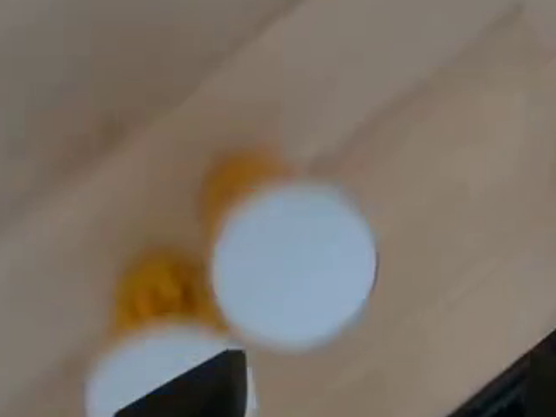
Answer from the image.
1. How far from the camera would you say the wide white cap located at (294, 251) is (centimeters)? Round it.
13 centimeters
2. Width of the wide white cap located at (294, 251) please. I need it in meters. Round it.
0.04 meters
